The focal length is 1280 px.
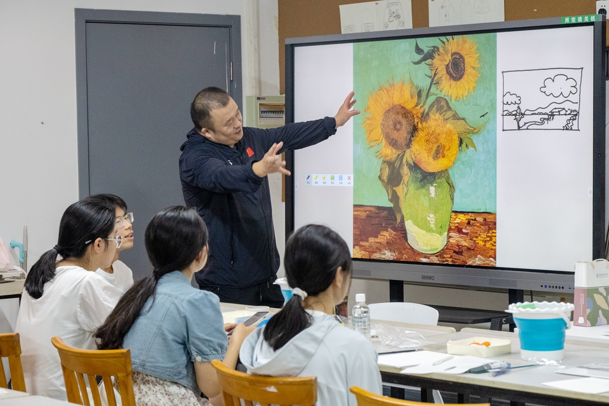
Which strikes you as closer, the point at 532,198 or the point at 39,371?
the point at 39,371

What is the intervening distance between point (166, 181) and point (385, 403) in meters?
6.34

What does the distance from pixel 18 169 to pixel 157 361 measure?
16.4 feet

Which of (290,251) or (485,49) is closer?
(290,251)

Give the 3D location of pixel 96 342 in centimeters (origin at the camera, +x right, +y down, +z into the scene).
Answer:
(-60, 41, 371)

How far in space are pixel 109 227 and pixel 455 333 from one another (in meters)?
1.29

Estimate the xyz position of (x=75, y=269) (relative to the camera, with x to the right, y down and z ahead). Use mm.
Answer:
(-757, 219, 4233)

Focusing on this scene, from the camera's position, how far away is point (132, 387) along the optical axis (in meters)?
3.28

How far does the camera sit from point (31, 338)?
13.6 feet

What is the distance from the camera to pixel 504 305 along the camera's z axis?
7200 mm

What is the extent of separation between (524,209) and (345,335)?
346 centimetres

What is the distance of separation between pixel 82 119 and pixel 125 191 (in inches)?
22.1

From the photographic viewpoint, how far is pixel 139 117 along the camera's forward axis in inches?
336

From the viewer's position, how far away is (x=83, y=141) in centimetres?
833

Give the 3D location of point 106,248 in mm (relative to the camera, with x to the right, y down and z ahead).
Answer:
(-705, 162, 4547)

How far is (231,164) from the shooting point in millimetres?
6126

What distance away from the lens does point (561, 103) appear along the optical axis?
597cm

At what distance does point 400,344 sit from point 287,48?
338 centimetres

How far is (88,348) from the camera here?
4321 millimetres

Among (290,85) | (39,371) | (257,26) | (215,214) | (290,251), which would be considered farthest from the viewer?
(257,26)

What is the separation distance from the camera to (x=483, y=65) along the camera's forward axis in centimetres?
633

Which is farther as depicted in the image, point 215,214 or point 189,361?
point 215,214

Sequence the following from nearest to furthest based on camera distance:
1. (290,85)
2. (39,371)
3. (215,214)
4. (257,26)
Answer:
(39,371), (215,214), (290,85), (257,26)
